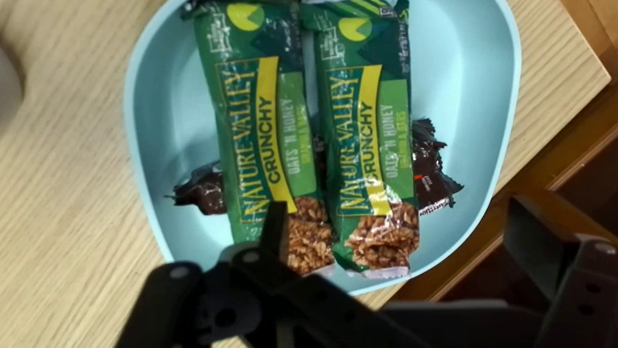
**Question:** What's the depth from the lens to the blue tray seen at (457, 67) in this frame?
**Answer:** around 0.219 m

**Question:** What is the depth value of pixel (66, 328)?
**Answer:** around 0.251 m

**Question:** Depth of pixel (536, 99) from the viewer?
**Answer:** around 0.246 m

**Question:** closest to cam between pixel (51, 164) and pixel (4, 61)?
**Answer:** pixel (4, 61)

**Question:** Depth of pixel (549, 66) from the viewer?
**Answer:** around 0.236 m

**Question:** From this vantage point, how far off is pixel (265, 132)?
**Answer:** around 0.167 m

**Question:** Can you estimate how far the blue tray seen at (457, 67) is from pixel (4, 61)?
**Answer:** around 0.208 m

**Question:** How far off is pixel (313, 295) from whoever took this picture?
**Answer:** around 0.090 m

